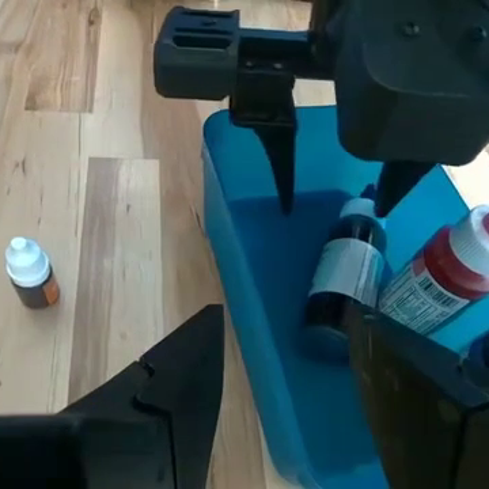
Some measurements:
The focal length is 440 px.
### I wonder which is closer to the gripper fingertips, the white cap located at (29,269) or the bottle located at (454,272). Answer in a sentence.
Of the bottle located at (454,272) and the white cap located at (29,269), the fingertips are closer to the bottle.

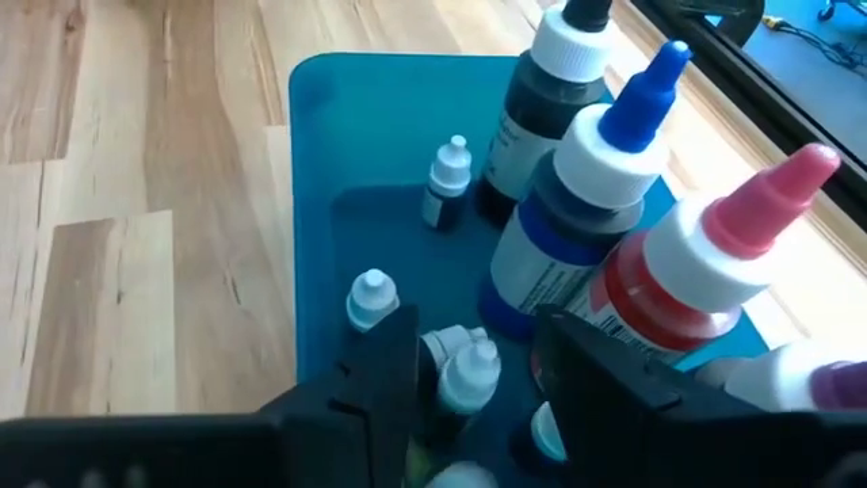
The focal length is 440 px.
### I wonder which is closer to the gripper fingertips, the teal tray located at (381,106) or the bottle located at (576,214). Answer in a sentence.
Of the bottle located at (576,214) and the teal tray located at (381,106), the fingertips are closer to the bottle.

